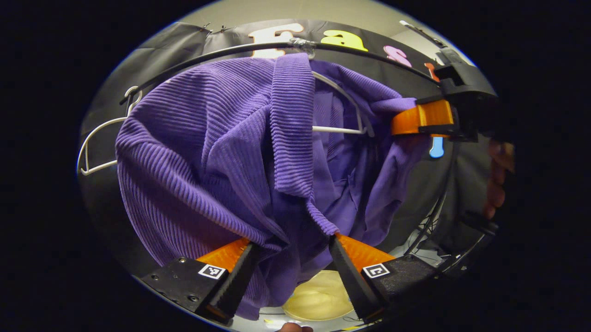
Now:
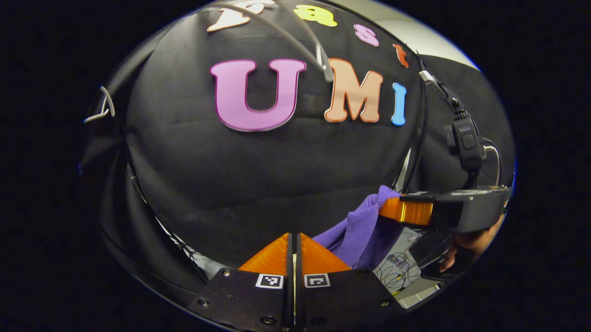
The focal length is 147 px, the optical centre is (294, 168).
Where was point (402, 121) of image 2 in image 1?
[441, 153]
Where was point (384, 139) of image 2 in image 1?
[422, 174]
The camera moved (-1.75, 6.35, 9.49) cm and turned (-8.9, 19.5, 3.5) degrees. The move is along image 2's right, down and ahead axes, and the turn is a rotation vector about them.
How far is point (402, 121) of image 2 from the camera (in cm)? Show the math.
In image 1: (441, 153)
Lens distortion: too large to triangulate
Estimated depth ≈ 62.3 cm
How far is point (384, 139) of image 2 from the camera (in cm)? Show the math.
In image 1: (422, 174)
Lens distortion: too large to triangulate
Estimated depth ≈ 63.9 cm
